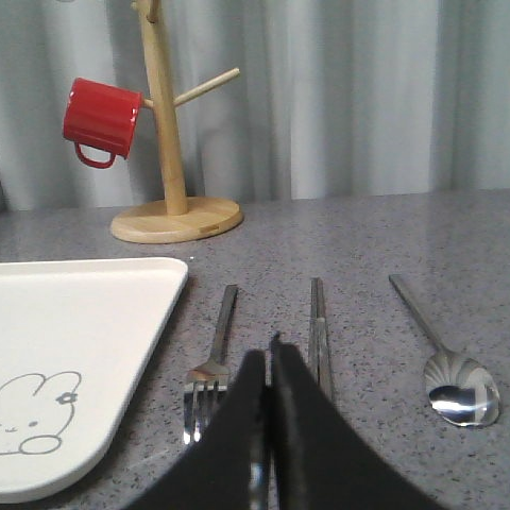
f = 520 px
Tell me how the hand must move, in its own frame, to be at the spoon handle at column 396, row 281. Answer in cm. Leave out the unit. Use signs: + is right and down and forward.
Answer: (+10.2, +10.3, +28.1)
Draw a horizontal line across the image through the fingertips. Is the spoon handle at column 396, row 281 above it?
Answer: Yes
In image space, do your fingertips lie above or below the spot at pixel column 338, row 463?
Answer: Above
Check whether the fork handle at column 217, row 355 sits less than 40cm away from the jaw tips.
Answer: Yes
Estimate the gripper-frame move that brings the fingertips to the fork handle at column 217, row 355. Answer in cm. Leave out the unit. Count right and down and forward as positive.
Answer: (-3.3, +11.1, +18.6)
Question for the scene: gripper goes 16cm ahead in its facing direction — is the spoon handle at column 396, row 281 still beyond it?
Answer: Yes
